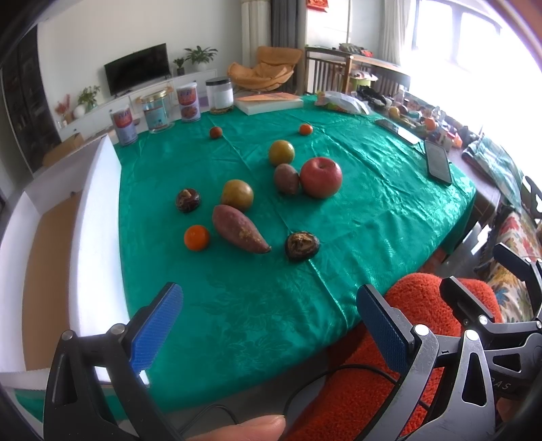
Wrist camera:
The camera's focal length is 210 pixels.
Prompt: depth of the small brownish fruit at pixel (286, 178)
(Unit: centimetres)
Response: 31.5 centimetres.

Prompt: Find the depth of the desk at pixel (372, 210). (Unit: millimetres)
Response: 318 millimetres.

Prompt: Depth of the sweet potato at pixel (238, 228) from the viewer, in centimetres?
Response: 25.1 centimetres.

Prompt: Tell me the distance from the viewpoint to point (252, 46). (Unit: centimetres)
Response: 202.4 centimetres.

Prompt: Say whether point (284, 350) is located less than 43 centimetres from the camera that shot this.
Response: Yep.

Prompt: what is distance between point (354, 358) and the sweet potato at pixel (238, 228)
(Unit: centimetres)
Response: 20.1 centimetres.

